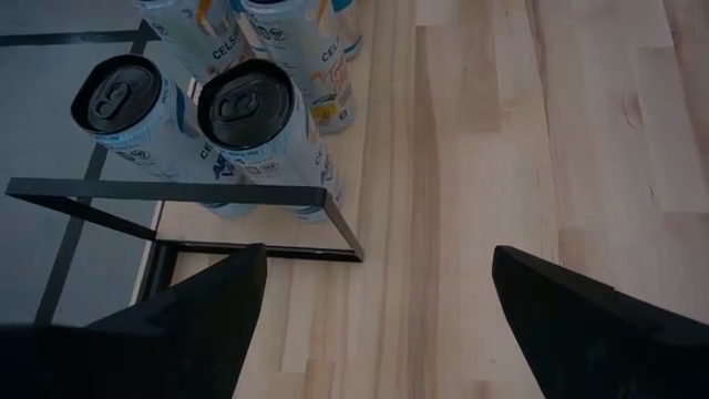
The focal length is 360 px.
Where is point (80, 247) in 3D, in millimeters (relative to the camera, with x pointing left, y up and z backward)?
(1002, -160, -1284)

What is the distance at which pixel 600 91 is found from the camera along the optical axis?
381mm

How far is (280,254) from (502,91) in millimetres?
299

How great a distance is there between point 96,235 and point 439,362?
4.632ft

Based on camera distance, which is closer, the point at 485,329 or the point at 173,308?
the point at 173,308

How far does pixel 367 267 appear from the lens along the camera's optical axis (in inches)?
13.80

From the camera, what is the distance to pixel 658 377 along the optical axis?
5.8 centimetres

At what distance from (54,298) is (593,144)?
5.243ft

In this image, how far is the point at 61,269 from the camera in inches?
49.69

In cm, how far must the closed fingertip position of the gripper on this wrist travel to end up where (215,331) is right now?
5.4

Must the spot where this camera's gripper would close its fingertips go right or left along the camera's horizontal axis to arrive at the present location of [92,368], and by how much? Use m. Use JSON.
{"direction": "left", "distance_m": 0.041}

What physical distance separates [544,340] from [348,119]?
0.945 feet

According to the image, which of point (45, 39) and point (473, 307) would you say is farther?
point (45, 39)

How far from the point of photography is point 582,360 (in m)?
0.07

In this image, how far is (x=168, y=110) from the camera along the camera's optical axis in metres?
0.20

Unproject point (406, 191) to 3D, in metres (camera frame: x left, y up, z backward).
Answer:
(-0.051, 0.013, -0.372)

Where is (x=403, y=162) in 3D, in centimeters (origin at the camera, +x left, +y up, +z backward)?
(-5.0, 4.4, -38.4)

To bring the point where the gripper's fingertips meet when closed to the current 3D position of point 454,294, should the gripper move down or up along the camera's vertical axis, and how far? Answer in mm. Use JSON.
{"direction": "down", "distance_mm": 65}

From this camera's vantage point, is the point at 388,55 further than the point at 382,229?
Yes

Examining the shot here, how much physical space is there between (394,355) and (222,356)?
0.27 meters

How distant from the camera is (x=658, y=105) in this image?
36.7 cm

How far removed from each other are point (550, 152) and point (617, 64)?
0.14 m

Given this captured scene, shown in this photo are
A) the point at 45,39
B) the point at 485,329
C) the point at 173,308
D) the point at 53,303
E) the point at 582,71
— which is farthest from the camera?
the point at 45,39

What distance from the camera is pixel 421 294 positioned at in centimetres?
33.5

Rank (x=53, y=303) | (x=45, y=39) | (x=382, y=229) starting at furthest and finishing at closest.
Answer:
(x=45, y=39)
(x=53, y=303)
(x=382, y=229)

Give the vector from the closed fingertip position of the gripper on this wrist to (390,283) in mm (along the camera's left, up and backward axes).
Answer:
(-22, -57, -233)

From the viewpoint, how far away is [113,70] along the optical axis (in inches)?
8.20
